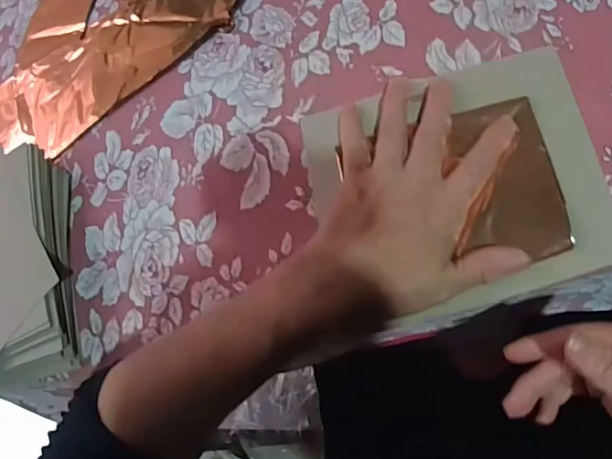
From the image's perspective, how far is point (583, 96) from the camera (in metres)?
0.340

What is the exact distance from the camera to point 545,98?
0.348m

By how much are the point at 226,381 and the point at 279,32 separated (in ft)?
0.896

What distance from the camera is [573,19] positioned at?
0.355m

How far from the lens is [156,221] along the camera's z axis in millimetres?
433

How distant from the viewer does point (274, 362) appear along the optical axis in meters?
0.321

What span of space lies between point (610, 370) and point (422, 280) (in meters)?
0.122

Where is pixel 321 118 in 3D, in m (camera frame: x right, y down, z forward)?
(0.010, -0.080, 0.405)

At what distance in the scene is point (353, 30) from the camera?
0.414m

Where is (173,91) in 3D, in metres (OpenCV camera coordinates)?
(-0.117, -0.111, 0.458)

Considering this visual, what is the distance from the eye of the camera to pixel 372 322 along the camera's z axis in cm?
33.1

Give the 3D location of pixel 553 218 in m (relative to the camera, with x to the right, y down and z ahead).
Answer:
(0.153, -0.006, 0.325)

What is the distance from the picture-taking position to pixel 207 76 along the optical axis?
0.448 meters

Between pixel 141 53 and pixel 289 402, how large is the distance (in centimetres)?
83.1

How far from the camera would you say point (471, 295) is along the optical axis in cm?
33.3
